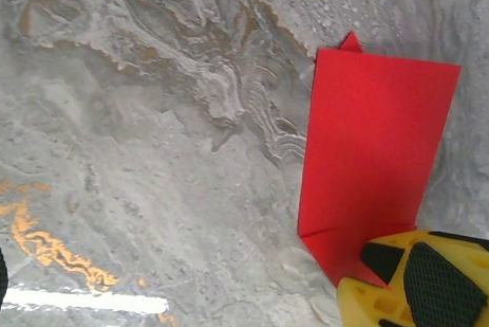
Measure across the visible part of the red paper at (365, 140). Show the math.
Real size ≈ 12.8 cm
Edge pixels: (326, 275), (390, 57)
Size in the image = sqrt((390 - 326)^2 + (275 - 57)^2) = 227 px
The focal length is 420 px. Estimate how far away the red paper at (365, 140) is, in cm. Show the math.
Depth = focal length * real size / size in the image = 420 * 12.8 / 227 = 23.7 cm
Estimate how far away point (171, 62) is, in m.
0.165
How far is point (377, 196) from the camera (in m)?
0.247
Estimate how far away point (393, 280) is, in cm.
23.4
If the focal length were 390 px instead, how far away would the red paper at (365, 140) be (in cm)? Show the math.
Depth = focal length * real size / size in the image = 390 * 12.8 / 227 = 22.0 cm
